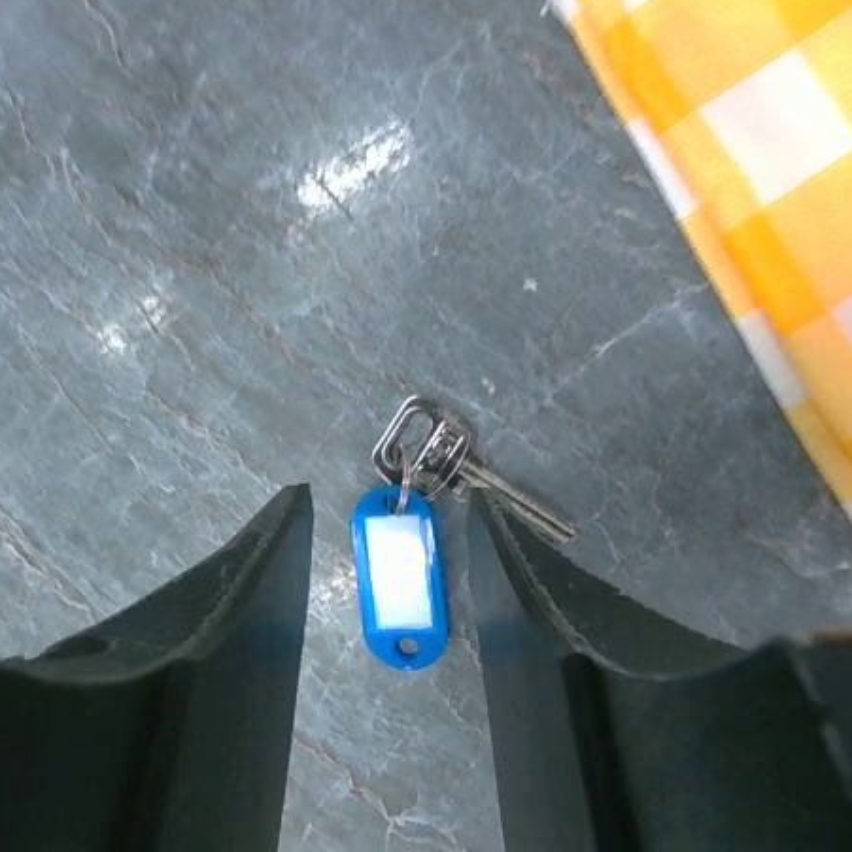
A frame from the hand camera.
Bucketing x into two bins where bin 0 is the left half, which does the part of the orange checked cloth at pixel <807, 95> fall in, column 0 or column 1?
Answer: column 1
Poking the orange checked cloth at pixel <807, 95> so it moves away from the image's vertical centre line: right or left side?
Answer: left
